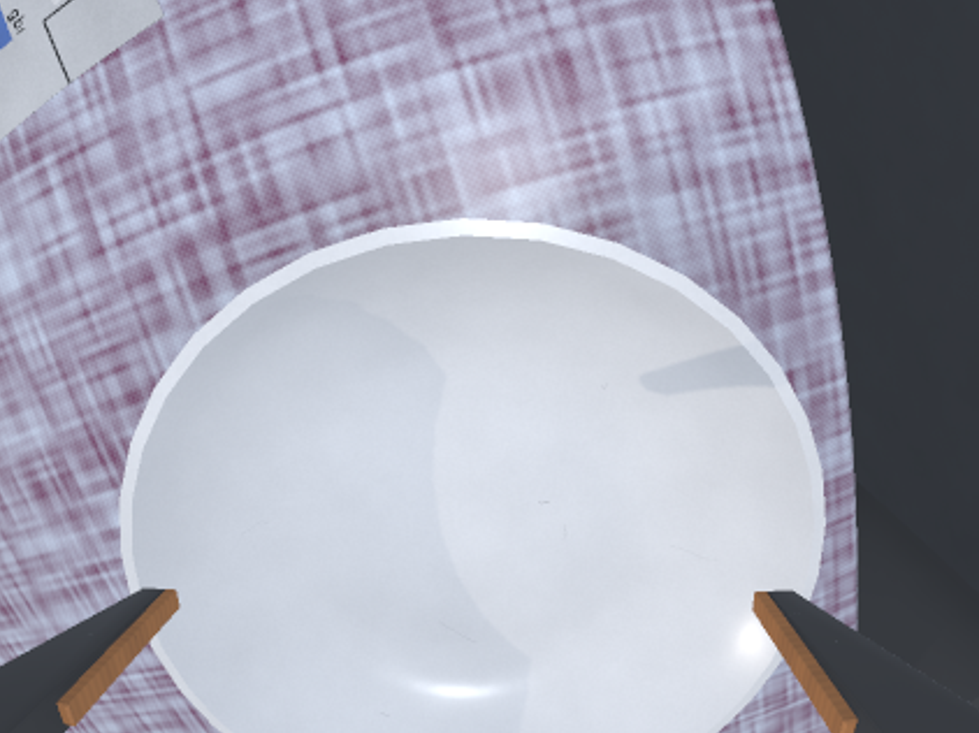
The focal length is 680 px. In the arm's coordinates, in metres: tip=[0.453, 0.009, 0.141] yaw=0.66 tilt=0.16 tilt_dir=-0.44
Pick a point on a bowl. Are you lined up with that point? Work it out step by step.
Bowl: pixel (472, 518)
Going straight down, the gripper lands at: (456, 483)
Error right in the picture: about 0.004 m
Error up in the picture: about -0.009 m
Picture right, in the arm's axes = (cos(yaw), sin(yaw)) = (cos(0.66), sin(0.66)) = (0.790, 0.613)
Picture up, in the arm's axes = (-sin(yaw), cos(yaw)) = (-0.613, 0.790)
Move = error right * picture right + error up * picture up = 0.004 * (0.790, 0.613) + (-0.009) * (-0.613, 0.790) = (0.009, -0.005) m
New position = tip + move = (0.453, 0.009) + (0.009, -0.005) = (0.462, 0.004) m
Distance to move = sqrt(0.009^2 + (-0.005)^2) = 0.010 m
Lined up (within 0.02 m)? 0.010 < 0.02, so yes
